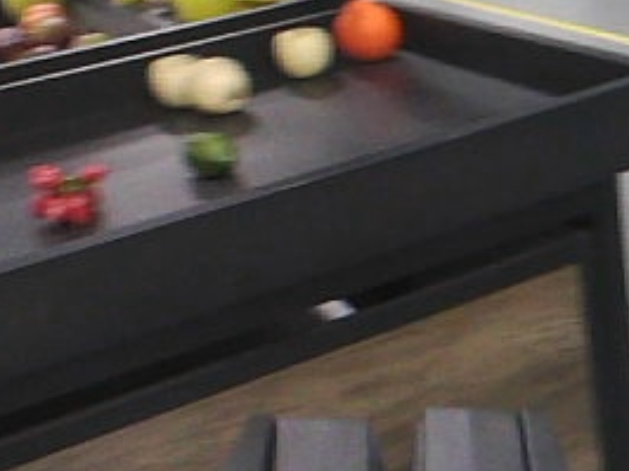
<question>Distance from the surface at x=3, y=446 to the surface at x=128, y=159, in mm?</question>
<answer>That's roughly 458 mm.</answer>
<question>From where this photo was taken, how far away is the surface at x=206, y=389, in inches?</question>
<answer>Around 46.6 in.</answer>
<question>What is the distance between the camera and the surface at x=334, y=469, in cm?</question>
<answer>It's about 10.8 cm away.</answer>
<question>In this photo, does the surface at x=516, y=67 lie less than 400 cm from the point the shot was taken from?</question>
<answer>yes</answer>
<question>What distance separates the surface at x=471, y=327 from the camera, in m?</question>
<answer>Roughly 1.301 m.</answer>
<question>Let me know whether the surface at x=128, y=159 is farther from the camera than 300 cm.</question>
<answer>no</answer>
